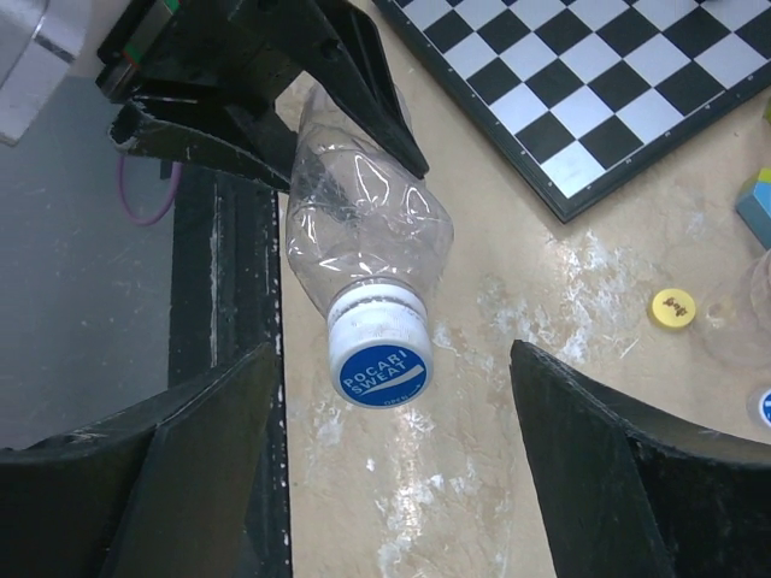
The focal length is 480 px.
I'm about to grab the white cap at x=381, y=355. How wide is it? 28 mm.
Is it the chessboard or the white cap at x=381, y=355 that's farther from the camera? The chessboard.
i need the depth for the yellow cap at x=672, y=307 337 mm.
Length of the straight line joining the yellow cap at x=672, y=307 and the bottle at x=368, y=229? 273 mm.
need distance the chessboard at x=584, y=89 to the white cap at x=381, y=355 350 mm.
